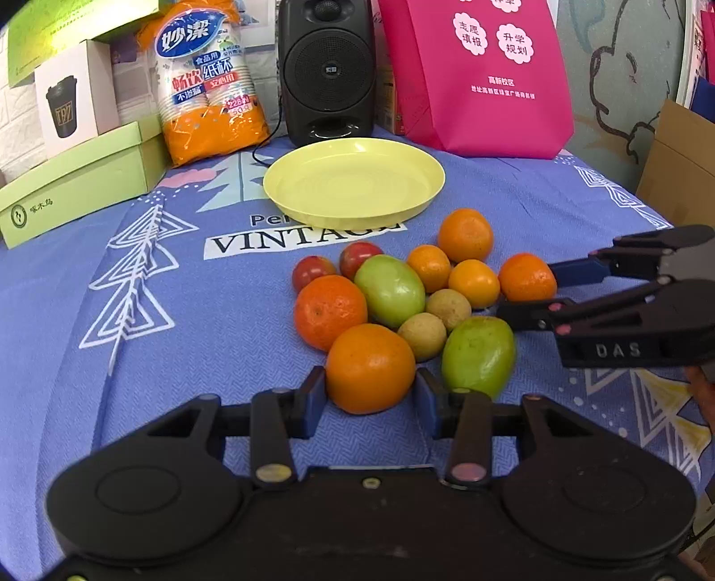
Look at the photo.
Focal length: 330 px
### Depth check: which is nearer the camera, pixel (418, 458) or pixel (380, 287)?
pixel (418, 458)

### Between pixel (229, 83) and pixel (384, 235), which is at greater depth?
pixel (229, 83)

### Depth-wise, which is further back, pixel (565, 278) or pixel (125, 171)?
pixel (125, 171)

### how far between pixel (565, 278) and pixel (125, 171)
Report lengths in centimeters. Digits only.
46.4

